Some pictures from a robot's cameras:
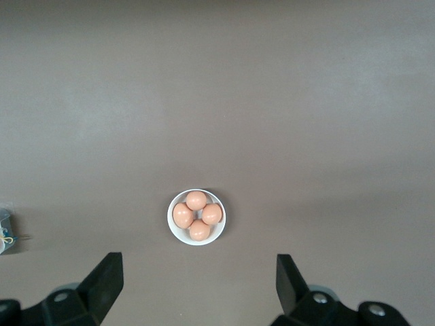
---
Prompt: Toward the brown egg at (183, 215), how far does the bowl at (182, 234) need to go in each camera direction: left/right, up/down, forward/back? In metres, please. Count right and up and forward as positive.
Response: [0.006, 0.042, -0.013]

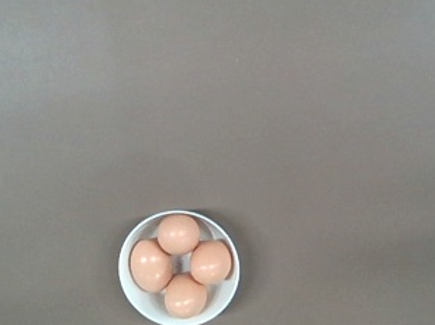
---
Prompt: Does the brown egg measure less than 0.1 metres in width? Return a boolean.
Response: true

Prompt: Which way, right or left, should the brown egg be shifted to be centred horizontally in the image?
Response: right

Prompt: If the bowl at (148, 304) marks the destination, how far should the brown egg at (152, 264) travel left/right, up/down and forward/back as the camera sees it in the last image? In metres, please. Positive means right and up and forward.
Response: [-0.006, -0.042, 0.013]

